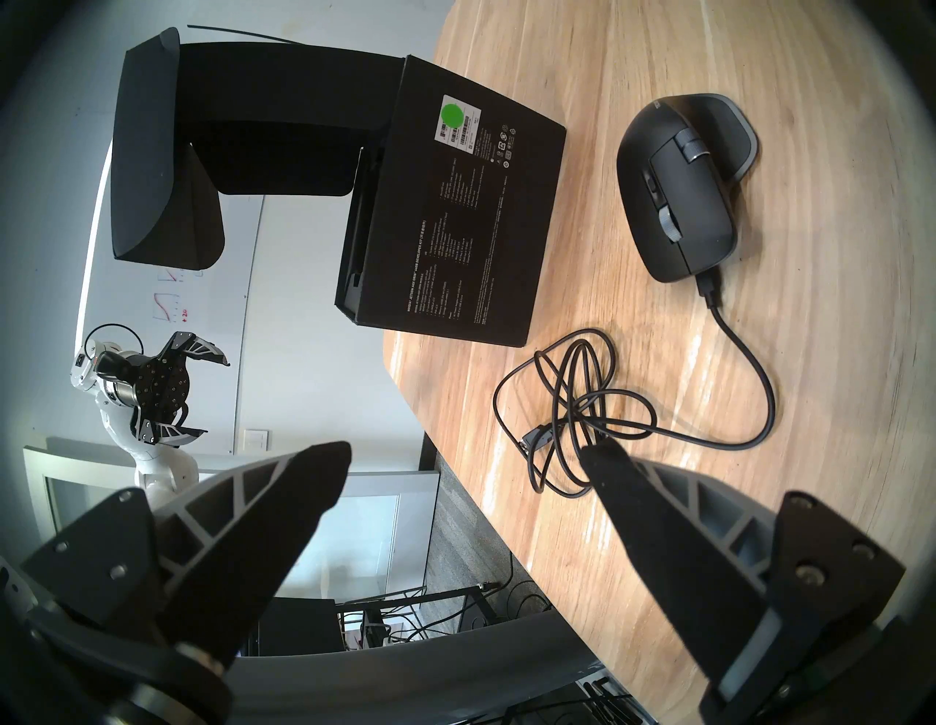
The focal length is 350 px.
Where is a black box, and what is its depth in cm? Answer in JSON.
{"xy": [453, 200], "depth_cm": 27.5}
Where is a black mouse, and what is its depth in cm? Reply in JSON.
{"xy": [687, 147], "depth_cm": 15.4}
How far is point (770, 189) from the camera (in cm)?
15.1
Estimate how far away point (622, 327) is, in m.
0.23
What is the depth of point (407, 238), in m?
0.27
